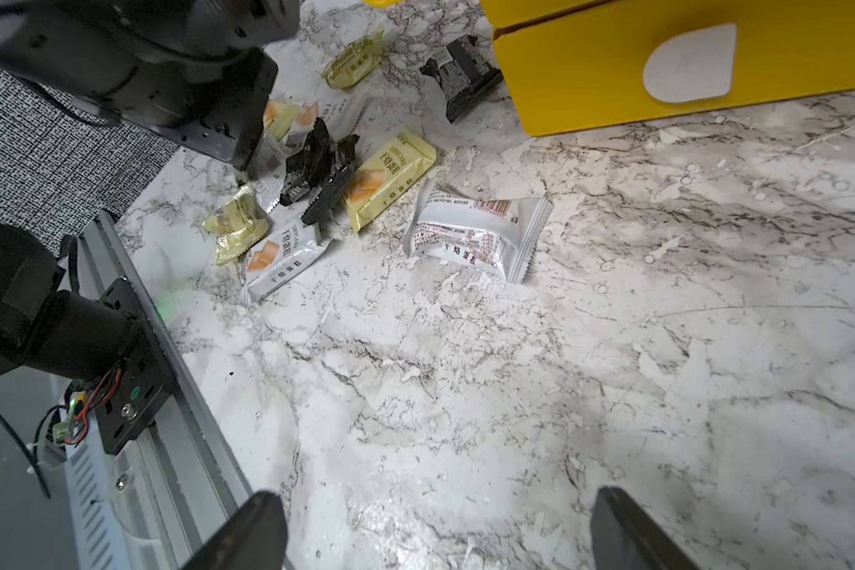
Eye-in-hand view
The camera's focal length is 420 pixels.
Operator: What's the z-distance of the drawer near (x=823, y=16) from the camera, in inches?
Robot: 7.0
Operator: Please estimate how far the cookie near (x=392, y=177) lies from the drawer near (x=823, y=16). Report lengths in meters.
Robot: 0.248
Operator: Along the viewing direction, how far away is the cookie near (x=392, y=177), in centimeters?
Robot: 32.1
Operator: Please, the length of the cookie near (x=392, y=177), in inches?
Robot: 3.2
